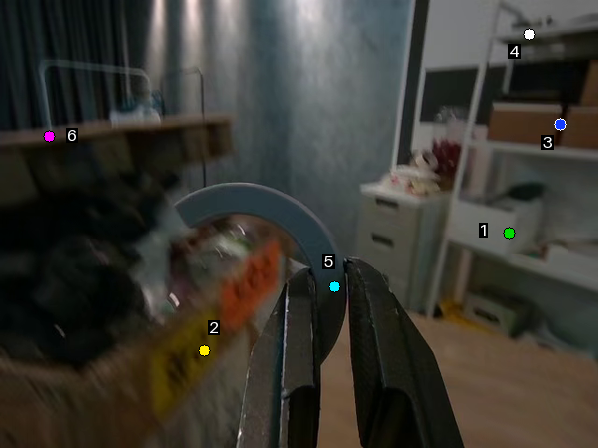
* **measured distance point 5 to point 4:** 138.4 centimetres
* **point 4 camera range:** 114.4 centimetres
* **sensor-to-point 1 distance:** 116.9 centimetres
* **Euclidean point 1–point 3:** 34.9 centimetres
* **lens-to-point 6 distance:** 31.6 centimetres
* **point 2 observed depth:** 27.3 centimetres
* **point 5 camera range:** 10.2 centimetres
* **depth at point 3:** 109.1 centimetres
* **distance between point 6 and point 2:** 22.2 centimetres
